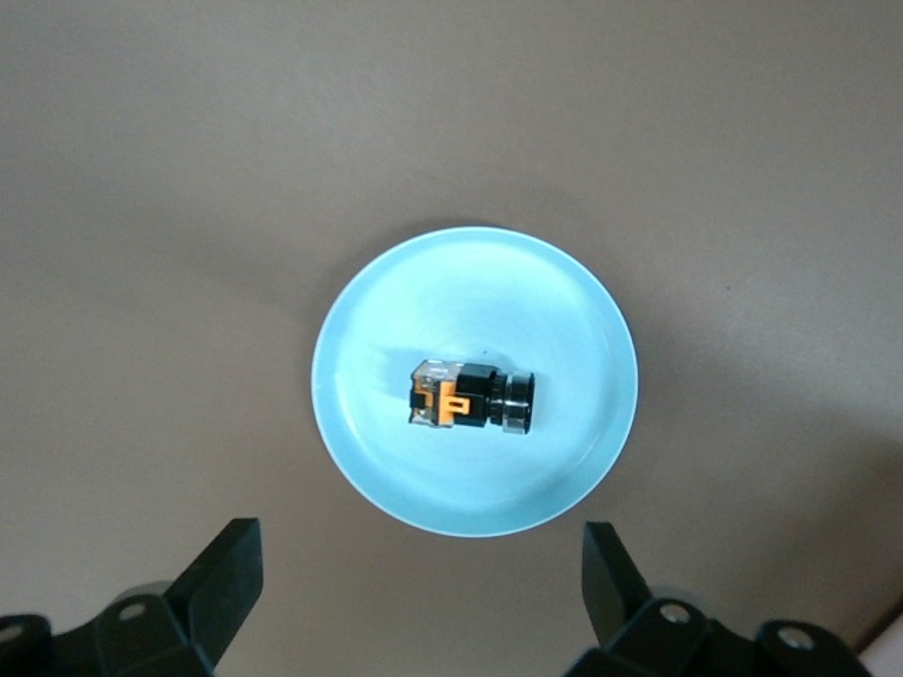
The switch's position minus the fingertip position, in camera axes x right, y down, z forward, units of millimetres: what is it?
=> (17, -32, 129)
